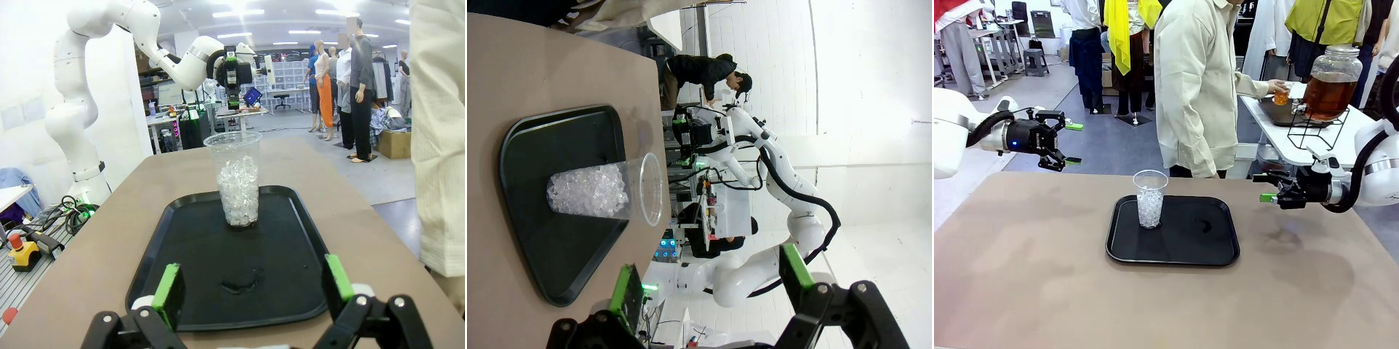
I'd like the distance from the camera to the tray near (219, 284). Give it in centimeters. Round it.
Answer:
31
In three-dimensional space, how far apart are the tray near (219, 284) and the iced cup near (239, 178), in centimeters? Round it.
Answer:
16
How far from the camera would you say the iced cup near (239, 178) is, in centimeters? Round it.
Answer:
39
